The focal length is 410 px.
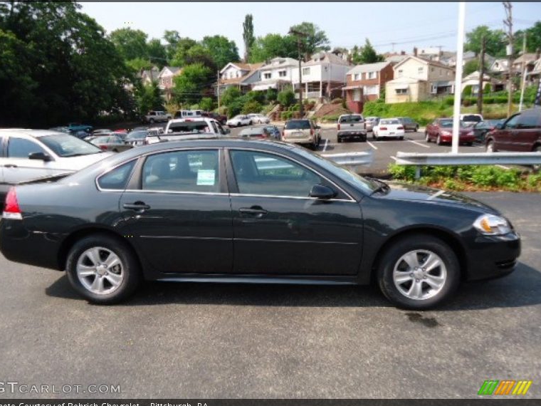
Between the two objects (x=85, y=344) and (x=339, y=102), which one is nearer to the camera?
(x=85, y=344)

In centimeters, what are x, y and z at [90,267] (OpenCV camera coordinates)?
(-177, 63, 401)

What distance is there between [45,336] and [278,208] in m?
2.28

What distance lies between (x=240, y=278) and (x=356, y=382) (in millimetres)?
1510

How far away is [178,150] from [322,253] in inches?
67.9

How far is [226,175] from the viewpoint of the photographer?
3920mm

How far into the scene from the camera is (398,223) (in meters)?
3.70

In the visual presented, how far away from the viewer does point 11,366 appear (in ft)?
9.97

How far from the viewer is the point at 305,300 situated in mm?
4057

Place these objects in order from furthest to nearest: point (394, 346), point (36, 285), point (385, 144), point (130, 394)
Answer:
1. point (385, 144)
2. point (36, 285)
3. point (394, 346)
4. point (130, 394)

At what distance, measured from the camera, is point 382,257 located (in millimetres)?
3804

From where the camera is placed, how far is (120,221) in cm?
389

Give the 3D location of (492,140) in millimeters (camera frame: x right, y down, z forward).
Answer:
(7449, -2095, 13856)

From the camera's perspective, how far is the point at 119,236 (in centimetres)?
396

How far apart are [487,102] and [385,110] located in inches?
522

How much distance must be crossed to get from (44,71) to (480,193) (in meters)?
46.5

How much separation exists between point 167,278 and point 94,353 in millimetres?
989

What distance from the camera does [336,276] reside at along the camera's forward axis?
385cm

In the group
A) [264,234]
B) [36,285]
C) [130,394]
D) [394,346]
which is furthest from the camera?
[36,285]

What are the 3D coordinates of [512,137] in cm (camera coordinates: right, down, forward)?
(710, -192, 1213)

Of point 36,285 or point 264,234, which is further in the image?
point 36,285

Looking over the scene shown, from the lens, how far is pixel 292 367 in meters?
2.99

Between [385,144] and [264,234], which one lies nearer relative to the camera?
[264,234]
